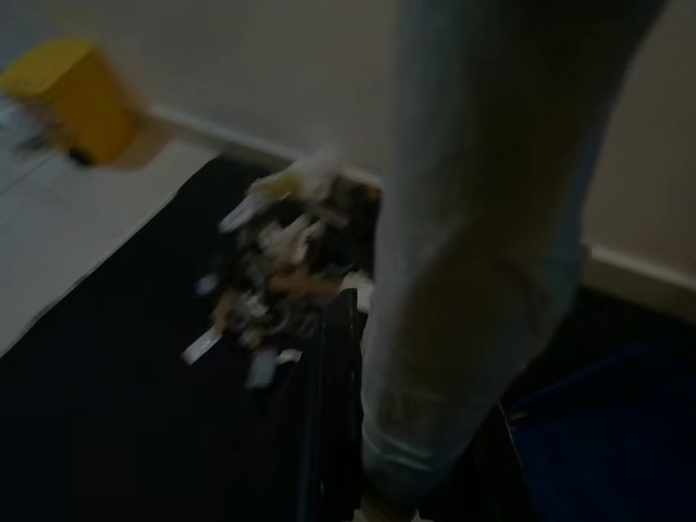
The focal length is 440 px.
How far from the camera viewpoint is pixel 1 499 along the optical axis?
771 mm

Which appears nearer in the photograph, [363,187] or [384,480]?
[384,480]

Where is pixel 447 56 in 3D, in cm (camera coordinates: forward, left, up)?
(4.9, -1.1, 2.2)

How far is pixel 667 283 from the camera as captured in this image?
0.735 m

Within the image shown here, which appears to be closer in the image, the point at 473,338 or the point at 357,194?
the point at 473,338

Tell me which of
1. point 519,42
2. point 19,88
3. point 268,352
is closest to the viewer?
point 519,42

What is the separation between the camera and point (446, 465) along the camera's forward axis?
0.068 metres

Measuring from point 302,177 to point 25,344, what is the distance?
708 mm

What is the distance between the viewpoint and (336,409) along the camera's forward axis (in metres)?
0.068

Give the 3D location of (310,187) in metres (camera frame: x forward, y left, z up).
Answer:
(0.927, 0.083, 0.148)

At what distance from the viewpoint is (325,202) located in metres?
0.953

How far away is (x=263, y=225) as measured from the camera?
0.965 m

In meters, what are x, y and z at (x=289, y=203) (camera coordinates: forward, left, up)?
(0.937, 0.128, 0.115)

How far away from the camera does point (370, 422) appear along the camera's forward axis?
0.066 m

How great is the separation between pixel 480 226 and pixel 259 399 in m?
0.816

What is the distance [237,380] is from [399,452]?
0.822 meters

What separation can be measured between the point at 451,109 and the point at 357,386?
0.146 feet

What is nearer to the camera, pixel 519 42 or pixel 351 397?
pixel 519 42

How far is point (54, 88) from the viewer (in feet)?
3.694

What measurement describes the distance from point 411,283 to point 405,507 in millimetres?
39

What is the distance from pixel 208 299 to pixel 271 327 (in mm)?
178

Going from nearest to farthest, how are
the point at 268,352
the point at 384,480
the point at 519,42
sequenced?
the point at 519,42
the point at 384,480
the point at 268,352

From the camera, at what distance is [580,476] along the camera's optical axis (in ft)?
2.194
